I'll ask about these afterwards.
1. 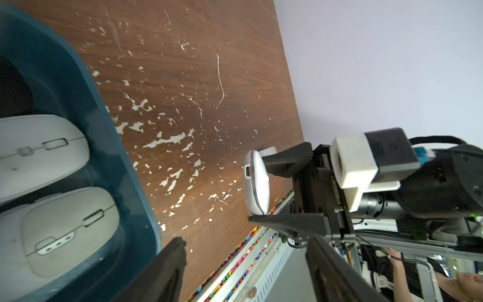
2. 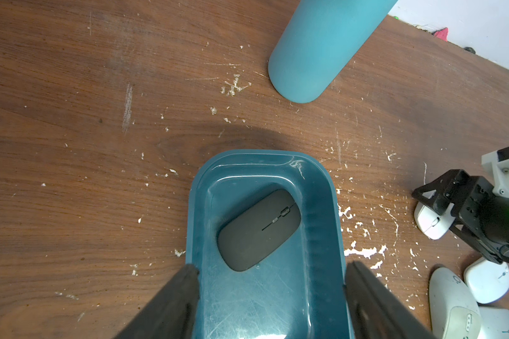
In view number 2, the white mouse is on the right.
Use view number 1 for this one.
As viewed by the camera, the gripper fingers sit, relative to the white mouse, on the right.
